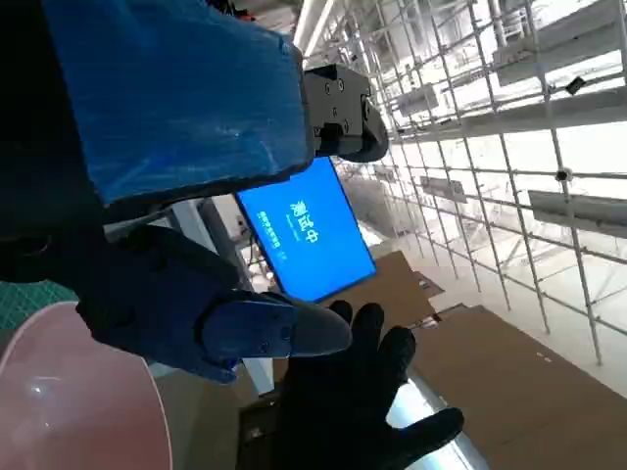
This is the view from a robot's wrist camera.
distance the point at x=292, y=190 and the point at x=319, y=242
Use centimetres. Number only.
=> 19.2
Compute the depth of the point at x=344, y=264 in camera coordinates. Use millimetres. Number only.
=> 1304
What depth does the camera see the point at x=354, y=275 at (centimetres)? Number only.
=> 132.2
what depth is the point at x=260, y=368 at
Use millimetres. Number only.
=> 1143
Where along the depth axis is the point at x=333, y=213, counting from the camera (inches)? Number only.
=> 49.9
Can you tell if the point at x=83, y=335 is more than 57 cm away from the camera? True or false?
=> False
